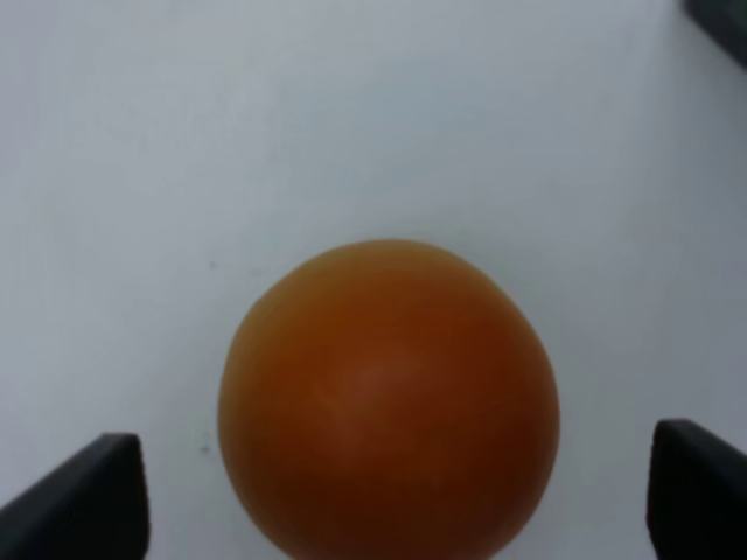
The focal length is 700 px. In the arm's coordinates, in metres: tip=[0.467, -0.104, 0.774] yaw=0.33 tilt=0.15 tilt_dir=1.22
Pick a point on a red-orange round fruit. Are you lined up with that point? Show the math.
Red-orange round fruit: at (390, 397)
Where the gripper would land: (399, 465)
Error right in the picture ≈ -0.002 m
Error up in the picture ≈ 0.013 m
Picture right, in the arm's axes = (cos(yaw), sin(yaw)) = (cos(0.33), sin(0.33)) = (0.946, 0.324)
Picture up, in the arm's axes = (-sin(yaw), cos(yaw)) = (-0.324, 0.946)
Move = error right × picture right + error up × picture up = -0.002 × (0.946, 0.324) + 0.013 × (-0.324, 0.946) = (-0.006, 0.012) m
New position = tip + move = (0.467, -0.104) + (-0.006, 0.012) = (0.461, -0.092) m
Distance to move = √((-0.006)² + 0.012²) = 0.013 m
Lined up (within 0.02 m)? 0.013 < 0.02, so yes
